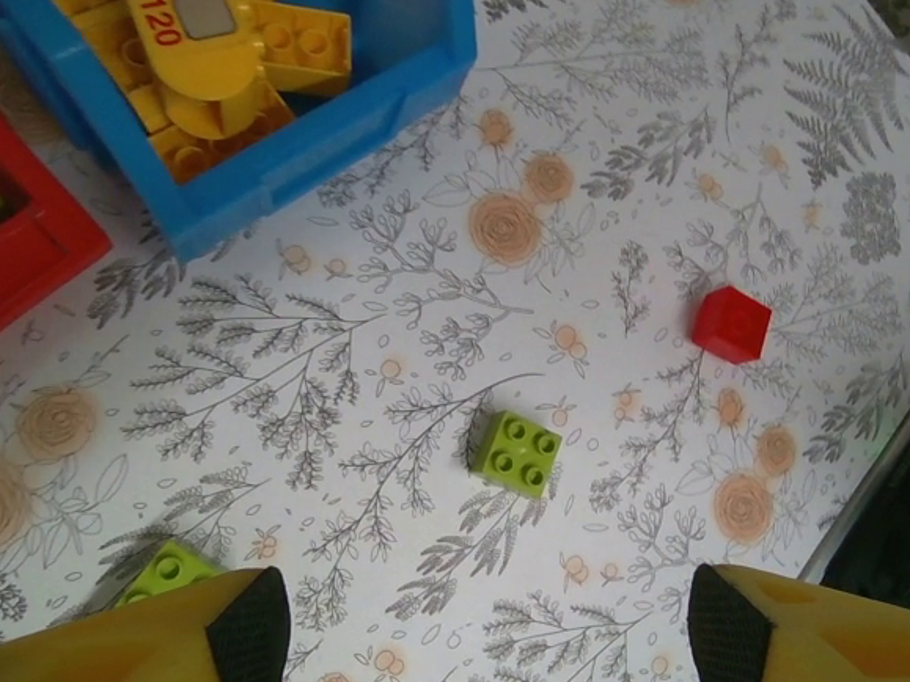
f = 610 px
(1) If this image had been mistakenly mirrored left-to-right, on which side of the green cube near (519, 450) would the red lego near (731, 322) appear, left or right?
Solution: left
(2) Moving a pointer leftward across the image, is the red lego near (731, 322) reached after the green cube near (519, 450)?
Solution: no
